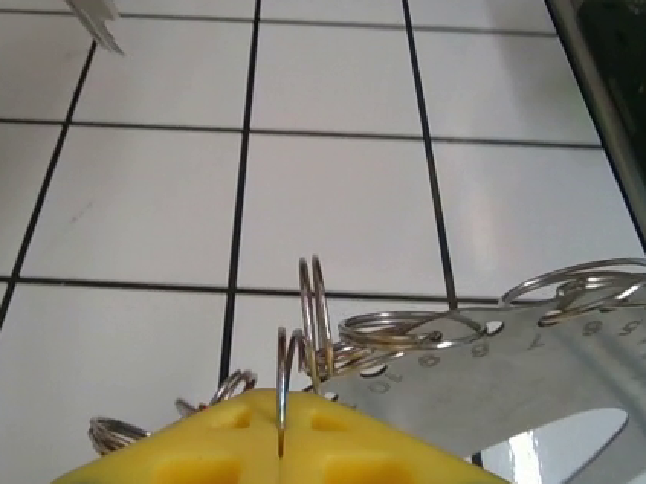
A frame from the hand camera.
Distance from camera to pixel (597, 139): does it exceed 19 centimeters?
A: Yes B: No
A
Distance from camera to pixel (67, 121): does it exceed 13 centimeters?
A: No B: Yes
B
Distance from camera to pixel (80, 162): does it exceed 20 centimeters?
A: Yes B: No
A
